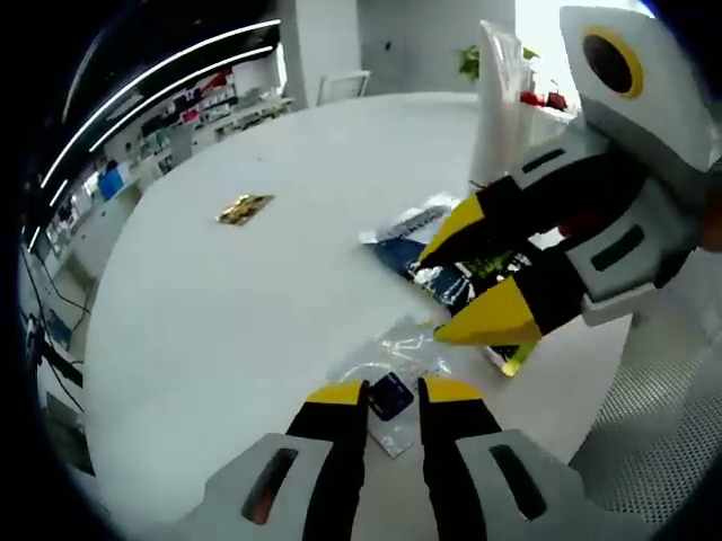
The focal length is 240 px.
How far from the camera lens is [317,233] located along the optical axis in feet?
0.71

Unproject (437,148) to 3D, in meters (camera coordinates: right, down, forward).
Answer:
(0.089, -0.218, 0.354)

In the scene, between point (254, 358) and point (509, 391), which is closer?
point (509, 391)

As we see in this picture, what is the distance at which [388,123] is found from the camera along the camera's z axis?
0.48 meters

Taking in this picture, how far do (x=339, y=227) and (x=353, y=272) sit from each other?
0.200 ft

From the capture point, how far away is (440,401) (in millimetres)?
82

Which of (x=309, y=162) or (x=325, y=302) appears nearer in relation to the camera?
(x=325, y=302)

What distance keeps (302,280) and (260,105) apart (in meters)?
2.87

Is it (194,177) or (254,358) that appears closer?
(254,358)

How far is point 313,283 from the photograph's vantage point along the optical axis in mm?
176

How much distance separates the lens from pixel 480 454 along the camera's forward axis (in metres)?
0.05

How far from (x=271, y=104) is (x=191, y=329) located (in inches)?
98.52

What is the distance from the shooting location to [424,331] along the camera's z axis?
146 mm

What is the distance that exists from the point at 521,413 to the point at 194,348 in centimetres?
23.3

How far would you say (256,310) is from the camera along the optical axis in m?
0.16

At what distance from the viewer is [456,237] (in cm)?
11.4

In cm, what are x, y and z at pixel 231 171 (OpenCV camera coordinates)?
(-30.6, -21.3, 37.4)

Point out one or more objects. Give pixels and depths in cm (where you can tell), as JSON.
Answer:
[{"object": "white round worktop", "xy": [226, 304], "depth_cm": 16.6}, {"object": "clear sachet", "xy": [395, 372]}]
